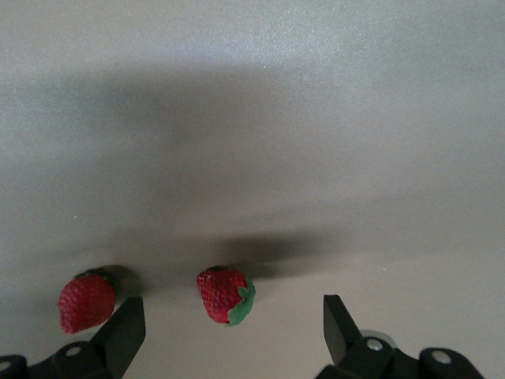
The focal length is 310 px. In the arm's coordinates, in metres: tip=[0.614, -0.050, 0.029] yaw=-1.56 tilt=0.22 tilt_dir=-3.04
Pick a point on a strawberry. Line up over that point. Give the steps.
Strawberry: at (226, 291)
Going straight down, the gripper lands at: (235, 280)
Offset right in the picture ~ -0.005 m
Offset up in the picture ~ -0.004 m
Picture right, in the arm's axes = (cos(yaw), sin(yaw)) = (cos(-1.56), sin(-1.56)) = (0.011, -1.000)
Picture up, in the arm's axes = (-sin(yaw), cos(yaw)) = (1.000, 0.011)
Move = offset right * picture right + offset up * picture up = -0.005 * (0.011, -1.000) + (-0.004) * (1.000, 0.011) = (-0.004, 0.005) m
Goal = tip + move = (0.614, -0.050) + (-0.004, 0.005) = (0.610, -0.045) m
Distance to move = sqrt((-0.004)**2 + 0.005**2) = 0.006 m
Lined up before moving (within 0.02 m)? 0.006 < 0.02, so yes
